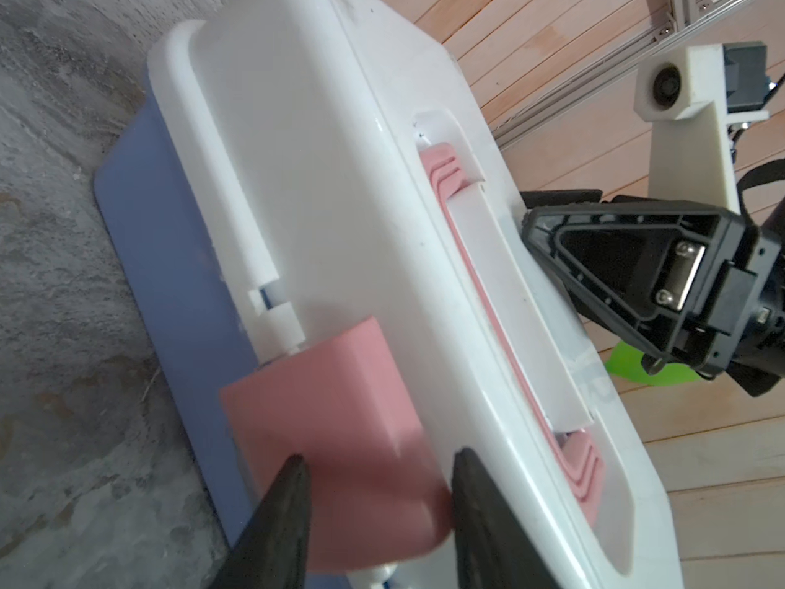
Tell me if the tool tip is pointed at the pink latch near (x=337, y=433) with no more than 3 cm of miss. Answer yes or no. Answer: Yes
